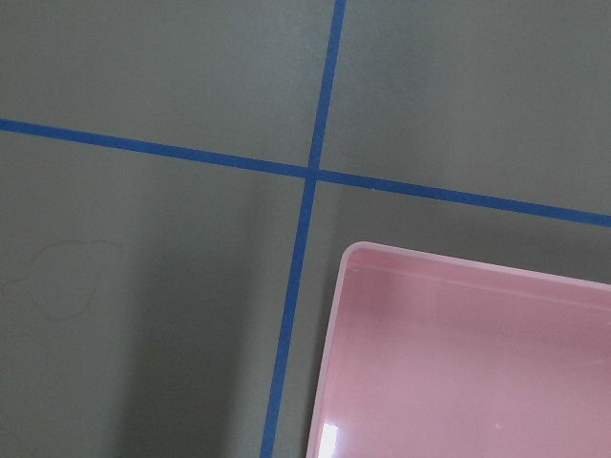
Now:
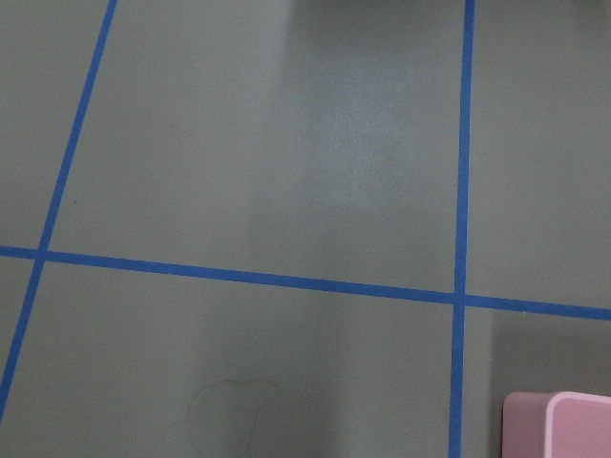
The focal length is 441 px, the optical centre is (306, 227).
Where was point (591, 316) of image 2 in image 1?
[435, 196]
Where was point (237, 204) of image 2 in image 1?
[91, 63]
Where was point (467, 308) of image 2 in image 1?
[319, 183]
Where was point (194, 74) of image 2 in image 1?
out of view
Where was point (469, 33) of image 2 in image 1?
out of view
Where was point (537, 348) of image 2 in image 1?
[379, 223]
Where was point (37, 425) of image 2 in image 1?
out of view
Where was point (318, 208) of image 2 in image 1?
[178, 73]
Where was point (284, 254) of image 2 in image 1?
[138, 118]
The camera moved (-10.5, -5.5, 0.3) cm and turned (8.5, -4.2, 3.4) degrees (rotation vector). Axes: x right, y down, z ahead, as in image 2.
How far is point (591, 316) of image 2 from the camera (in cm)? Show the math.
In image 1: (435, 196)
Lens distortion: small
Without the rotation = (435, 196) rotated by (-8.5, 4.2, -3.4) degrees = (471, 253)
Parallax in x = 471 - 591 = -120 px
Pixels from centre = 471 - 306 = 165 px
Depth = (focal length × move right - pixels from centre × move ahead) / parallax = (441 × (-10.5) - 165 × 0.3) / (-120) = (-4630.5 - 49.5) / (-120) = -4680 / (-120) = 39.0 cm
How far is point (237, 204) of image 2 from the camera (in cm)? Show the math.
In image 1: (91, 63)
Lens distortion: small
Without the rotation = (91, 63) rotated by (-8.5, 4.2, -3.4) degrees = (130, 149)
Parallax in x = 130 - 237 = -107 px
Pixels from centre = 130 - 306 = -176 px
Depth = (focal length × move right - pixels from centre × move ahead) / parallax = (441 × (-10.5) - (-176) × 0.3) / (-107) = (-4630.5 - (-52.8)) / (-107) = -4577.7 / (-107) = 42.8 cm
